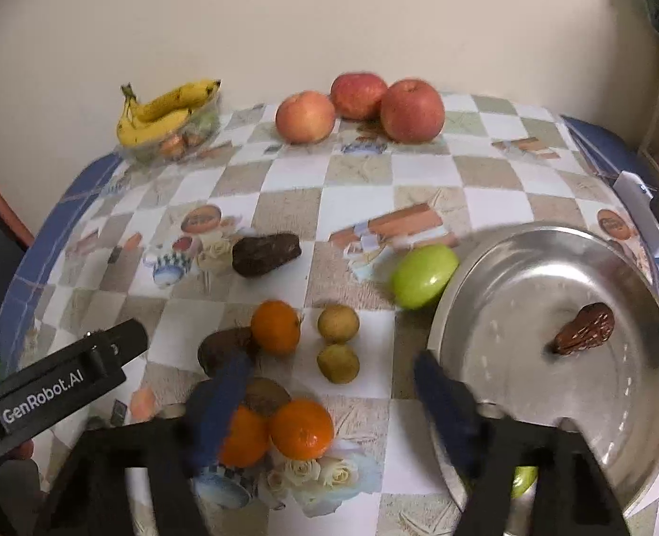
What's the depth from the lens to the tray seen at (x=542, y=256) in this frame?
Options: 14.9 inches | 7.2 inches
7.2 inches
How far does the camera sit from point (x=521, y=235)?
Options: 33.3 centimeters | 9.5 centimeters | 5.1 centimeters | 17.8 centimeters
17.8 centimeters
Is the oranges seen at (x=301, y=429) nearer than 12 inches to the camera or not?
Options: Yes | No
Yes
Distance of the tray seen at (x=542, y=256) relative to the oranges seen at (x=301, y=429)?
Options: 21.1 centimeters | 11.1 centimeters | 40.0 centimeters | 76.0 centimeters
21.1 centimeters
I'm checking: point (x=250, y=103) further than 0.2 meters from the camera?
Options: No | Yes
Yes
